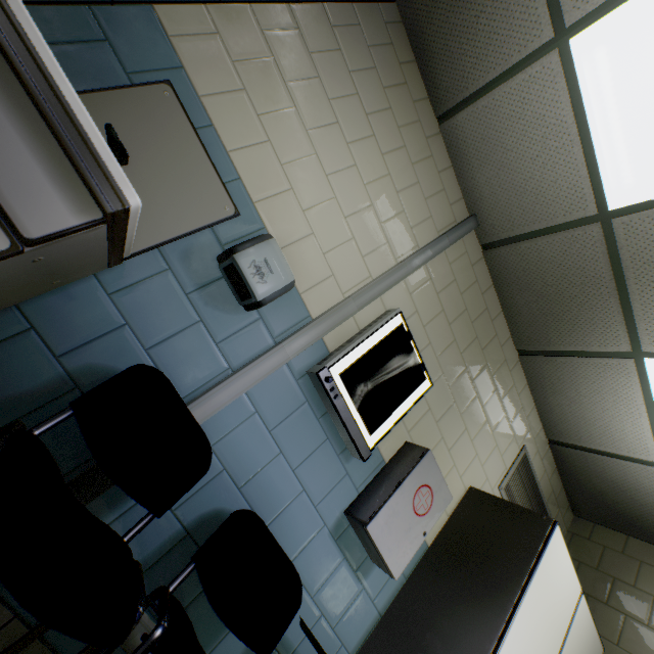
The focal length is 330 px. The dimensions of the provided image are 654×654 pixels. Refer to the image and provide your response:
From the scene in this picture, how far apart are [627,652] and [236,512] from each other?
3.25m

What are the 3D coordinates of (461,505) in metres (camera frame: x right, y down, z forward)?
(0.94, 1.25, 2.30)

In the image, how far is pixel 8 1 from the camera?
67 centimetres

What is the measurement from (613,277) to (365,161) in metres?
1.77

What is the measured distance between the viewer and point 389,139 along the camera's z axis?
214 centimetres

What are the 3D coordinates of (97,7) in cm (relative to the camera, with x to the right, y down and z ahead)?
(-90, -125, 128)

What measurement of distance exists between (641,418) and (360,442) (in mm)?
2257

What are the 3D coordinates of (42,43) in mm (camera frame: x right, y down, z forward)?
(-603, -601, 693)

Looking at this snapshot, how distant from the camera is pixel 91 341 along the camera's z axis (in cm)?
122

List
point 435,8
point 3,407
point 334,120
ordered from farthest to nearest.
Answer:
point 435,8 > point 334,120 > point 3,407

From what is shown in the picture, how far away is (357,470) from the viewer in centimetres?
188

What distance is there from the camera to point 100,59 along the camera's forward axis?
128 centimetres

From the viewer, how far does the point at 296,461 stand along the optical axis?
1.67 metres

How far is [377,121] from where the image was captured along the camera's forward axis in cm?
208

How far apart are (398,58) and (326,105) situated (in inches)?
32.0

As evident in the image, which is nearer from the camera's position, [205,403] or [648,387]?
[205,403]

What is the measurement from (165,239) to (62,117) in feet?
2.26

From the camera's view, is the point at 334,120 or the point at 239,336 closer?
the point at 239,336

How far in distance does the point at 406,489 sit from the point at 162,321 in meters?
1.53

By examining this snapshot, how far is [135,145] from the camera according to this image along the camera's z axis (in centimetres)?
131

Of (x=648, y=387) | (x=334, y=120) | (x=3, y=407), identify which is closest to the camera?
(x=3, y=407)

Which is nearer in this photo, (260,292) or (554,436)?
(260,292)

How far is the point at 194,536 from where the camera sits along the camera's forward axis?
139cm
